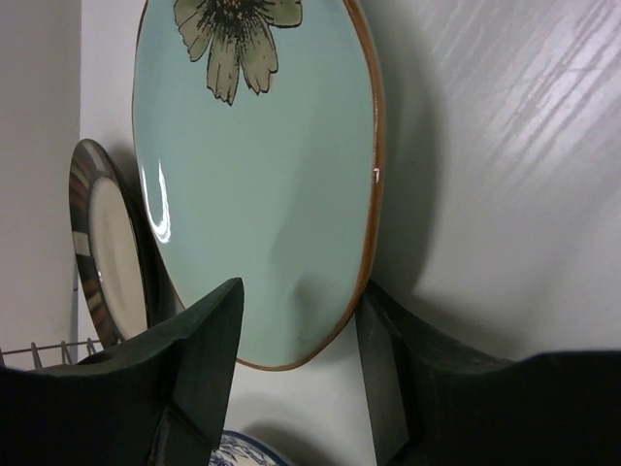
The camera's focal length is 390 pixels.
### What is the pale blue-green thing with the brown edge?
It is a plate decorated with a flower.

### Depth estimate for pixel column 286, row 275, please. Report lengths in centimeters. Leave out the unit.
16.7

### Find the distance between pixel column 209, row 359 and the camera. Report lengths in centimeters. Leave out the unit.
9.8

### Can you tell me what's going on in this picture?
A black two-fingered gripper is positioned around the edge of a pale teal plate with a flower design, with other patterned dishes and part of a wire rack nearby on a light surface.

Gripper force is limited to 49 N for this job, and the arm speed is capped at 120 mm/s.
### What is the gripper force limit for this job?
49 N

### Seen from the camera, which is farther off, pixel column 470, row 30 or the teal flower plate at pixel column 252, row 175?
teal flower plate at pixel column 252, row 175

### Given pixel column 92, row 249 and pixel column 388, row 400, return the one closer to the camera.
pixel column 388, row 400

